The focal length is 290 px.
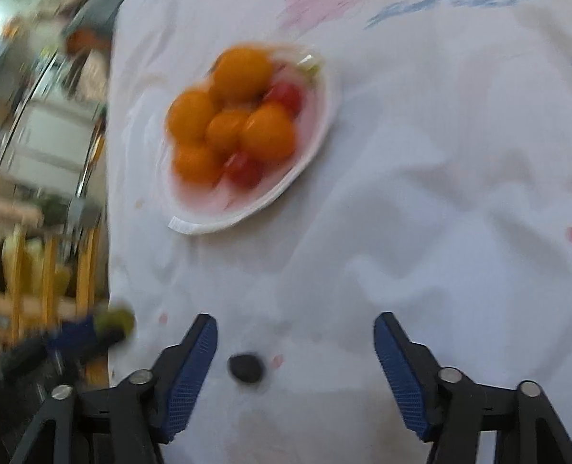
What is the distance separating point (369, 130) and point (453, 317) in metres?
0.128

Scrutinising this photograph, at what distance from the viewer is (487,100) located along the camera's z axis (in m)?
0.138

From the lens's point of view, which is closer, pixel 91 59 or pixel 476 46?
pixel 476 46

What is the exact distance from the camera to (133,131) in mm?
344

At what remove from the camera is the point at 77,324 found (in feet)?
0.491

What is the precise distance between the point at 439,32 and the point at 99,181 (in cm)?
222.5

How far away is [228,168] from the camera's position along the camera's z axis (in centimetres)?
22.6

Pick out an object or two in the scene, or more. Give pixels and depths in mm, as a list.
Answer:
- small dark fruit (246, 367): 181 mm

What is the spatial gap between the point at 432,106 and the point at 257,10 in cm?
28.2

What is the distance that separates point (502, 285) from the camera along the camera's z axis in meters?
0.116

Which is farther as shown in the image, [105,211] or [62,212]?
[62,212]

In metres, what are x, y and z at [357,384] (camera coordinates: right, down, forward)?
(0.038, 0.083, 0.141)

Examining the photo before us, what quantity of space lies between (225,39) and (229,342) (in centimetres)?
35.0

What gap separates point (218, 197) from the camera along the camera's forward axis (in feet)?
0.826

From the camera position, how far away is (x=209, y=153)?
24.0 cm

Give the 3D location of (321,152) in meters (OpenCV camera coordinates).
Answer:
(0.025, -0.056, 0.201)

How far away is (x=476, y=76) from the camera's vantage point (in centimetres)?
14.2

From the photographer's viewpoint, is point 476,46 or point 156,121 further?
point 156,121
